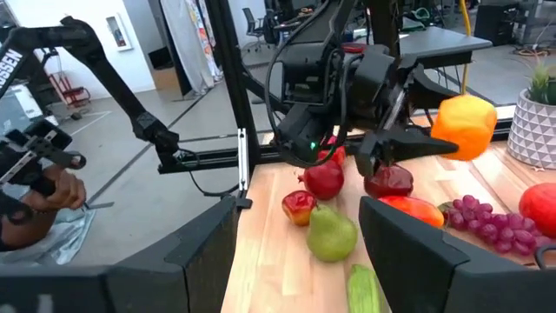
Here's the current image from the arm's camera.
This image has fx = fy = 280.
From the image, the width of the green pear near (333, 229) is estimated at 7.3 cm.
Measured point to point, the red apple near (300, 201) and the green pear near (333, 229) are 10.0 cm apart.
